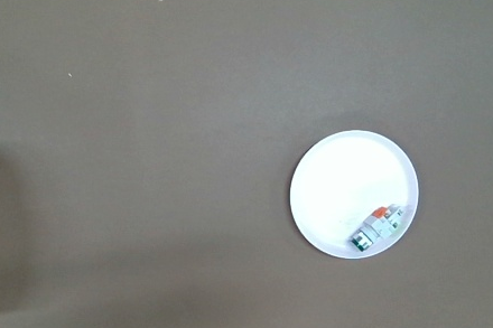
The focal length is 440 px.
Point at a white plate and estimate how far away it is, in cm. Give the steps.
Position in the image: (354, 171)
Endpoints: (290, 194), (418, 194)
Apparent span = 418 - 290 = 128 px
Actual span ≈ 18.4 cm
Depth = focal length · actual span / apparent span = 440 · 18.4 / 128 = 63.2 cm
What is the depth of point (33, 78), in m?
0.621
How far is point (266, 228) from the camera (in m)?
0.644
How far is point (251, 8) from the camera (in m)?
0.606
